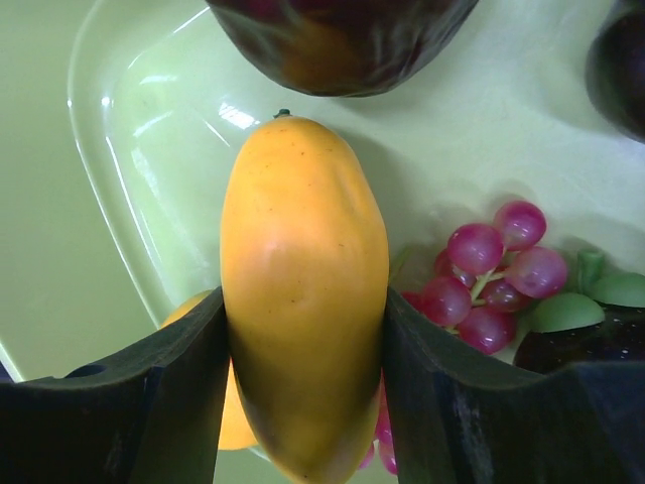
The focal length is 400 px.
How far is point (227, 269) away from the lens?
11.3 centimetres

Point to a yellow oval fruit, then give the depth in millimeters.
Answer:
(302, 303), 105 millimeters

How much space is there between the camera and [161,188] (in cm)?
20.5

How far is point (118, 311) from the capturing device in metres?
0.209

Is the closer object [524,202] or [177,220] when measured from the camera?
[524,202]

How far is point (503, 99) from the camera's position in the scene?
14.0 centimetres

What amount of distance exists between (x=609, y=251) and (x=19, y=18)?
0.768ft

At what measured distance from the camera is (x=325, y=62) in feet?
0.300

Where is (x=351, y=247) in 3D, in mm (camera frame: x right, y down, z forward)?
(7, 1, 106)

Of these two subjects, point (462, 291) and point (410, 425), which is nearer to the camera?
point (410, 425)

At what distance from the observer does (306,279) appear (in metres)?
0.104

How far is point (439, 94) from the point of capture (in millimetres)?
146

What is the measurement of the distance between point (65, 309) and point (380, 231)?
160 millimetres

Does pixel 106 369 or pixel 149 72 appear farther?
pixel 149 72

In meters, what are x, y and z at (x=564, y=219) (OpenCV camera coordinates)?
(0.090, -0.009, 0.147)

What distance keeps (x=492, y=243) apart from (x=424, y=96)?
0.197 ft

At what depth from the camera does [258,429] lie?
0.406ft

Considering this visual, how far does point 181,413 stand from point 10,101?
0.160 metres
